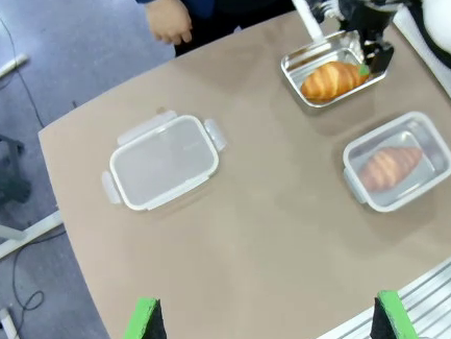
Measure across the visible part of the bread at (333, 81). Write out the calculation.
Real span ≈ 6.6 cm
Opposite edges: (324, 63), (340, 94)
Span in pixels = √((340 − 324)² + (94 − 63)²) = 35 px
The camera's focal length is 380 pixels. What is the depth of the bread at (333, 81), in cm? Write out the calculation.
Distance from the camera = focal length × real span ÷ span in pixels = 380 × 6.6 ÷ 35 = 71.7 cm
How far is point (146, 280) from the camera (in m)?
0.619
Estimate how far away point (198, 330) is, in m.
0.603
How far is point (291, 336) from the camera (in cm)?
60.6
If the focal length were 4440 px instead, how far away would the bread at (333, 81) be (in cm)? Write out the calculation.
Distance from the camera = focal length × real span ÷ span in pixels = 4440 × 6.6 ÷ 35 = 837.3 cm
